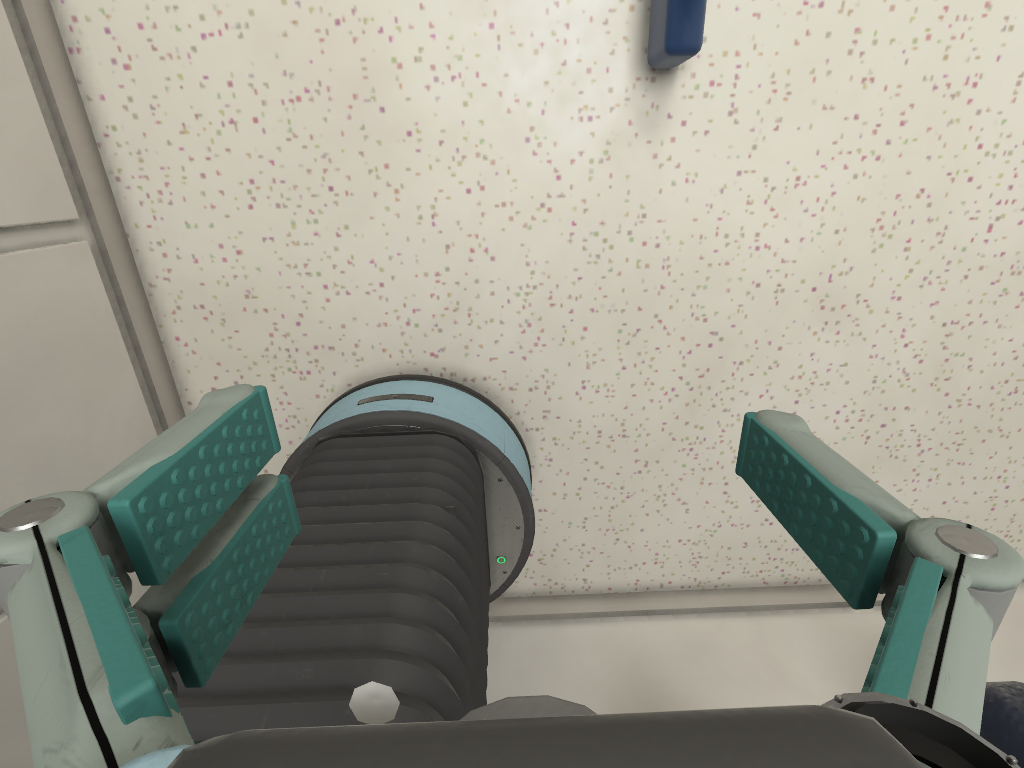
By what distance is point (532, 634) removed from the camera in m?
1.247

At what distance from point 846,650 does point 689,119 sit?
1244 mm

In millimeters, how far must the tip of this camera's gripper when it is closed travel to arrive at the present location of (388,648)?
429

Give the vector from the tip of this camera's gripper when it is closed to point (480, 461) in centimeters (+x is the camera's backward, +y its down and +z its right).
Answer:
(-75.2, 12.1, -5.7)

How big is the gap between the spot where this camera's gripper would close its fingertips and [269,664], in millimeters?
450

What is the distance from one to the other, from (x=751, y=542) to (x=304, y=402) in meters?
1.156

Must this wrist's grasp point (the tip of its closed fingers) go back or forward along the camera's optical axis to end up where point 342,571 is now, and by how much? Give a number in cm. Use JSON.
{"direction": "forward", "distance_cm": 41.9}

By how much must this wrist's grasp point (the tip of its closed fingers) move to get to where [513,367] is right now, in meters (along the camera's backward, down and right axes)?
(-0.943, -0.054, 0.003)

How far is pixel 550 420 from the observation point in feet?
3.697

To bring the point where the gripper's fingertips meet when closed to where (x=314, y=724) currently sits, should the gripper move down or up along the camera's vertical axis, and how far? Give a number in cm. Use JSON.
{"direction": "down", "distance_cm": 26.1}

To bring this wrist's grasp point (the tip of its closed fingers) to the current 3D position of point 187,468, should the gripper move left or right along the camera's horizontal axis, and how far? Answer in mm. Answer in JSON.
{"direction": "left", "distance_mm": 61}

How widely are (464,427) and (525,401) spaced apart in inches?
10.51

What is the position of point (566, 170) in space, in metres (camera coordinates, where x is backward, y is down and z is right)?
(-0.923, -0.399, 0.102)

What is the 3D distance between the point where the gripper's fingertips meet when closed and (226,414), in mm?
68

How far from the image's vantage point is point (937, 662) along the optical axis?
2.46 inches

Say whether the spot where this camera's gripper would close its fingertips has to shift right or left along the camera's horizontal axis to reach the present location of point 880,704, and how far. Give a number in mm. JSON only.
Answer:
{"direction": "right", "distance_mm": 31}

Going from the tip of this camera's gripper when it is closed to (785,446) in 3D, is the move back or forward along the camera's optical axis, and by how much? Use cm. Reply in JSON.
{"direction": "back", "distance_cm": 2.0}

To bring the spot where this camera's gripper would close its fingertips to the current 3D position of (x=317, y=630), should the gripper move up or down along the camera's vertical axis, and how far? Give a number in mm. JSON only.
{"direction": "down", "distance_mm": 222}

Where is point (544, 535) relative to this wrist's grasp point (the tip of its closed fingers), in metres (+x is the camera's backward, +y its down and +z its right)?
(-1.123, 0.367, 0.082)

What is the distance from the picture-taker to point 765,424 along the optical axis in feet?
0.396
